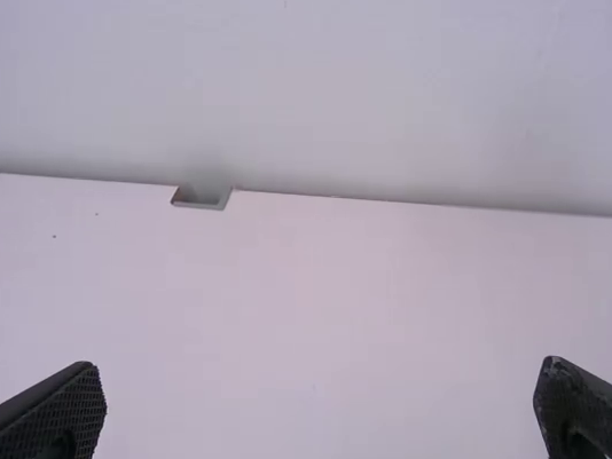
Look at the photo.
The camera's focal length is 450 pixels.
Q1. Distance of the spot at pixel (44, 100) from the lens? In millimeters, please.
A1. 493 mm

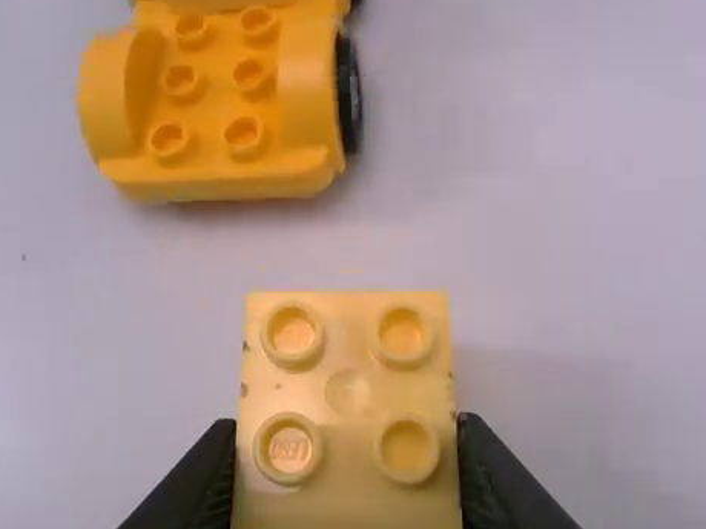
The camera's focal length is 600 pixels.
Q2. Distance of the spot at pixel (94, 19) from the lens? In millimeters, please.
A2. 174 mm

